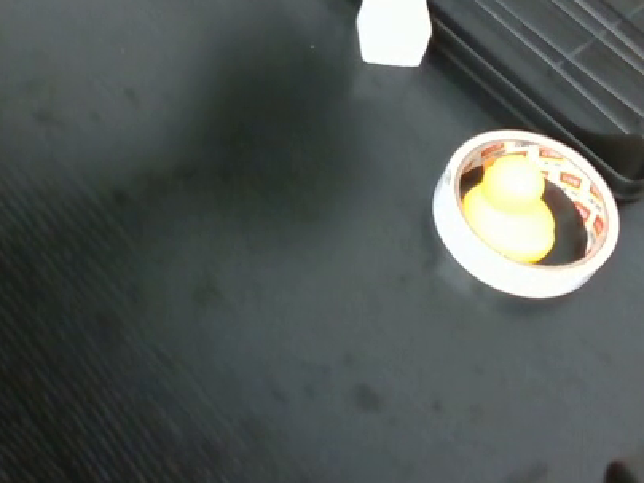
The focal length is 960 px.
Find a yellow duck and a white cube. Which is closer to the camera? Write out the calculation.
Yellow duck: at (507, 214), depth ≈ 49.7 cm
White cube: at (394, 19), depth ≈ 54.9 cm
Depths: 49.7 < 54.9
Answer: yellow duck
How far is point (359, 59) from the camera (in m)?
0.565
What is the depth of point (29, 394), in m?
0.422
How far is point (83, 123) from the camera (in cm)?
49.8
